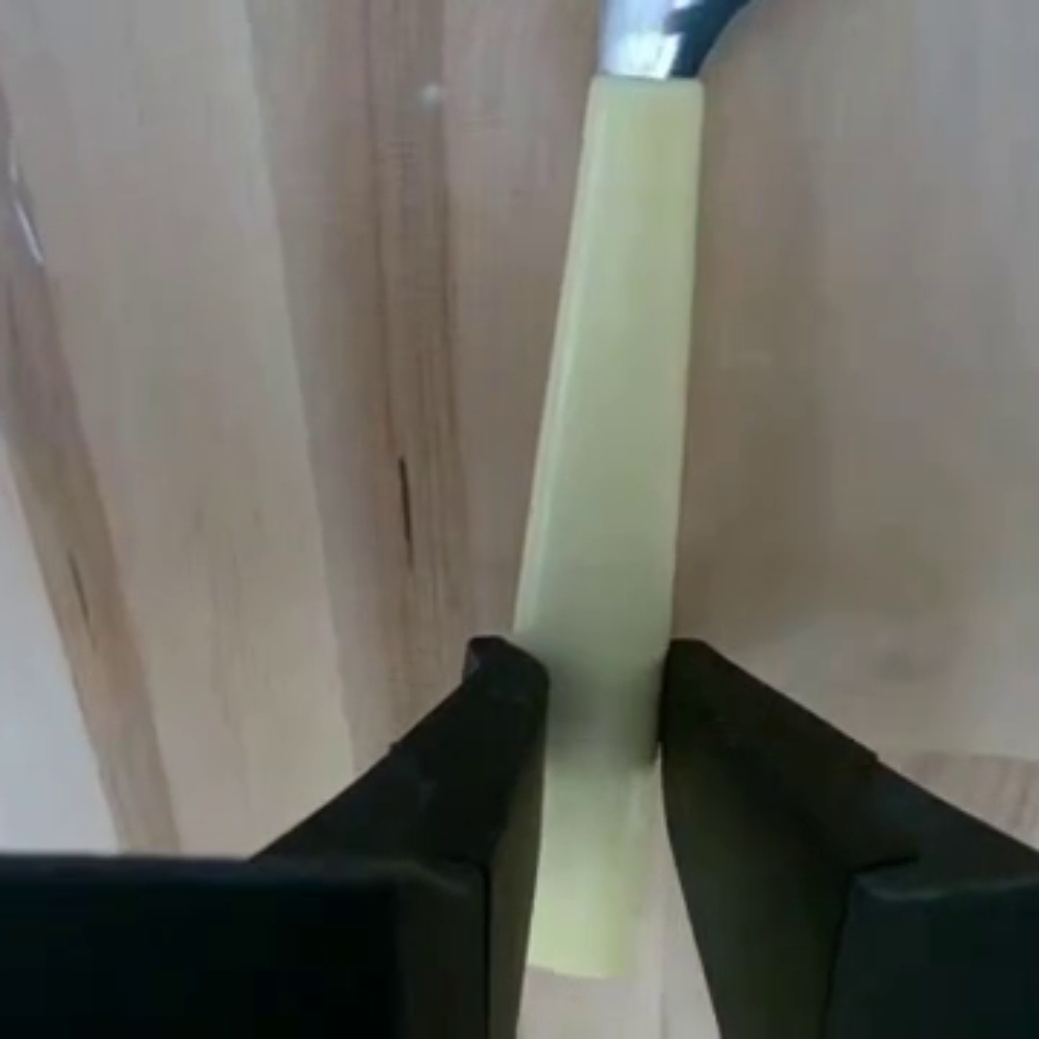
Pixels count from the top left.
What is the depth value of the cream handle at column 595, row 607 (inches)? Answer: 3.6 inches
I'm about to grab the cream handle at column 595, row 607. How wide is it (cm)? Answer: 1.4 centimetres
